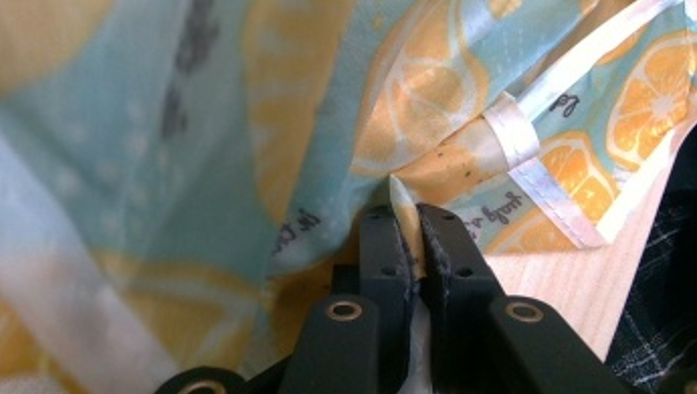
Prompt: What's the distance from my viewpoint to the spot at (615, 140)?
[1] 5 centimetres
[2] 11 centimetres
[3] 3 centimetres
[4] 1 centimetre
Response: 2

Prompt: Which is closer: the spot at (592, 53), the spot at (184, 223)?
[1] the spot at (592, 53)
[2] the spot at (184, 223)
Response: 2

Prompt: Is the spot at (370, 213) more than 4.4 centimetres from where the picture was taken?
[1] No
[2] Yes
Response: 2

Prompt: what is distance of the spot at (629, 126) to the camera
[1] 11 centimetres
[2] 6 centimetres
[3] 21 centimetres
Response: 1

